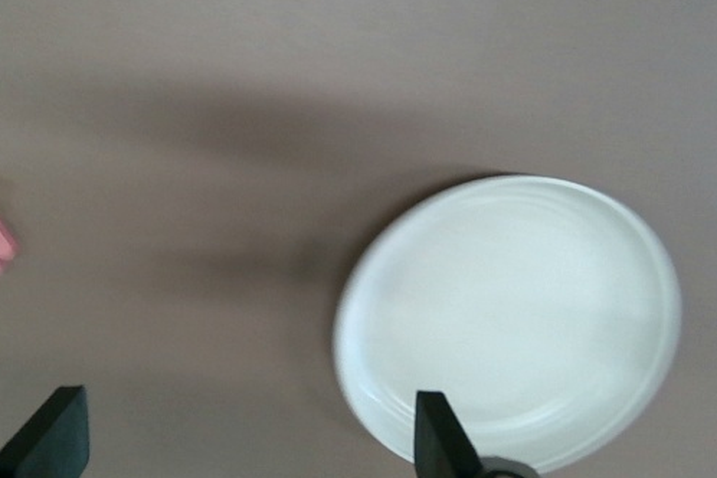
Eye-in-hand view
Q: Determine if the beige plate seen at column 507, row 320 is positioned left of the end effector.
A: No
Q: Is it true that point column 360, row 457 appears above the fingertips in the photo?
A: No.
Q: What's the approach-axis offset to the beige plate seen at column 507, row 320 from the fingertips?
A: Approximately 0.176 m.
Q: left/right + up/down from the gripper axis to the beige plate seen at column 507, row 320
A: Right 0.145 m / down 0.036 m.
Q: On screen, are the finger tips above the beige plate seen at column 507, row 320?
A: No.
